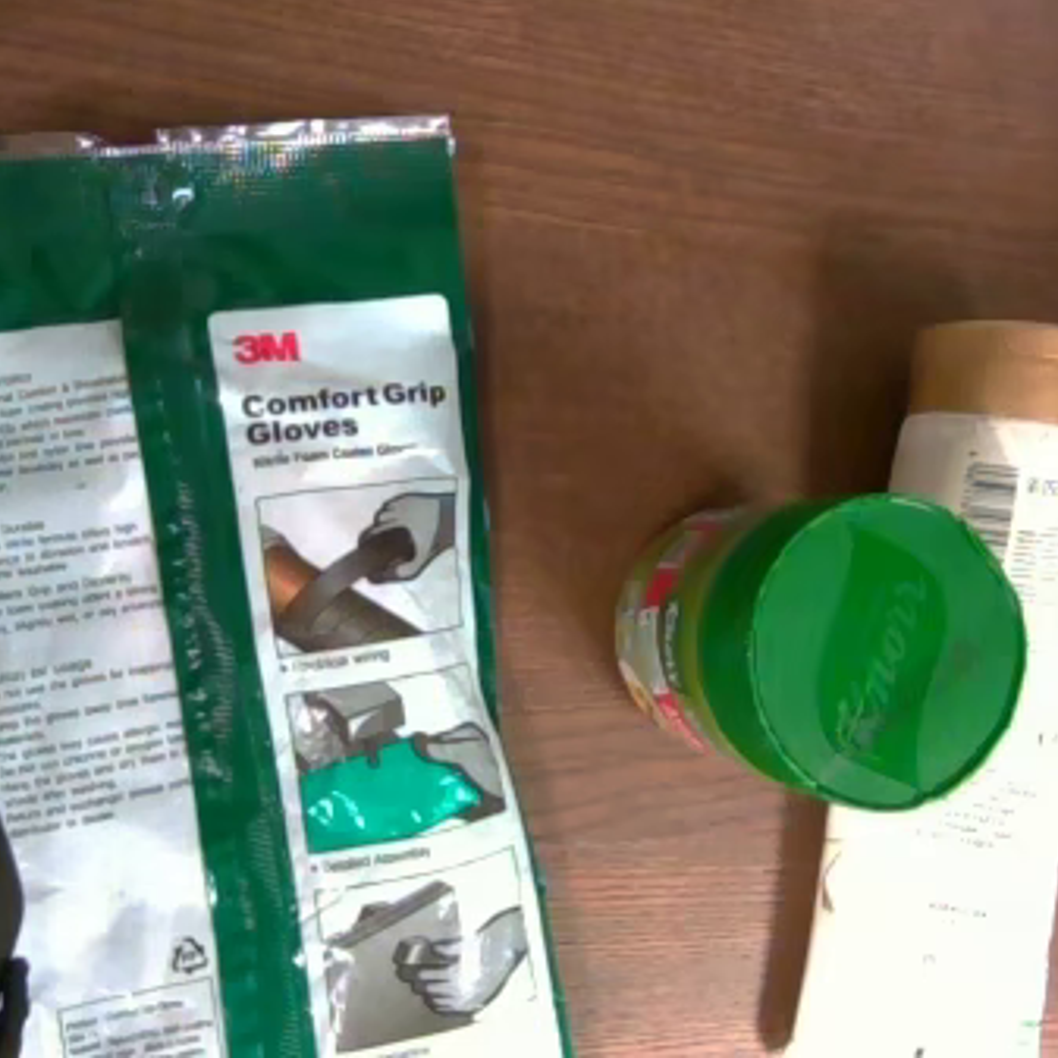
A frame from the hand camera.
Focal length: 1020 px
Input: open gripper how much for the green-lidded jar? Tell me briefly.
Output: 5.9 cm or so.
Input: What is the real-world size of the green-lidded jar at its longest? Answer in a sentence.
Output: I'd guess 9.5 cm.
